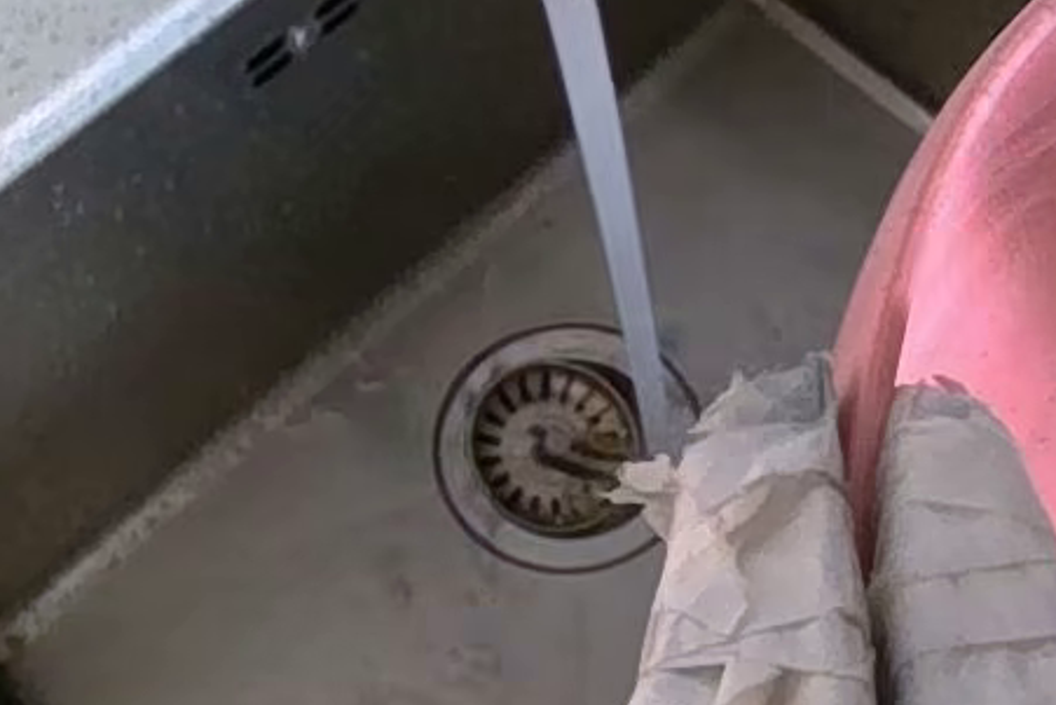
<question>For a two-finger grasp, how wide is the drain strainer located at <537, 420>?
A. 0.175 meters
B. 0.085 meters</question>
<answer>B.</answer>
